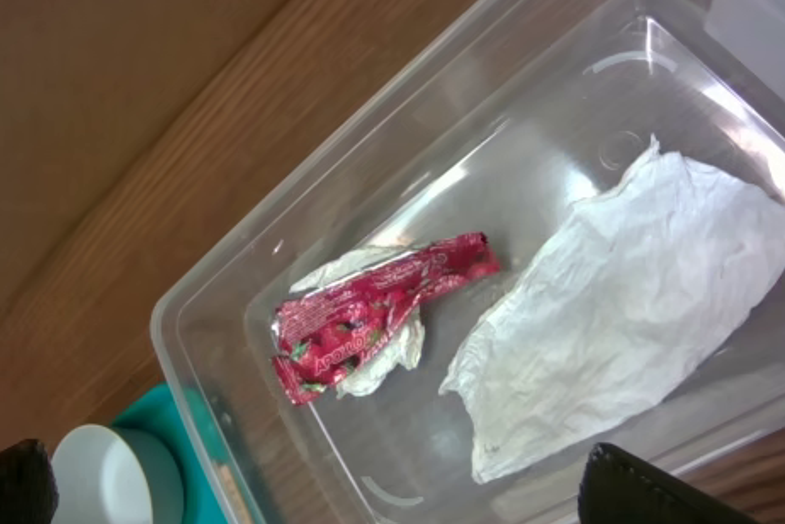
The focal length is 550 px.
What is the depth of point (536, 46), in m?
0.296
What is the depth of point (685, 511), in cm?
6.9
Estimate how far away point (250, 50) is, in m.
0.424
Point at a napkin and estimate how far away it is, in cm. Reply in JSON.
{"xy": [627, 305], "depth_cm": 26.7}
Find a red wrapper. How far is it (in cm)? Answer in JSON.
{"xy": [372, 305], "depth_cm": 31.0}
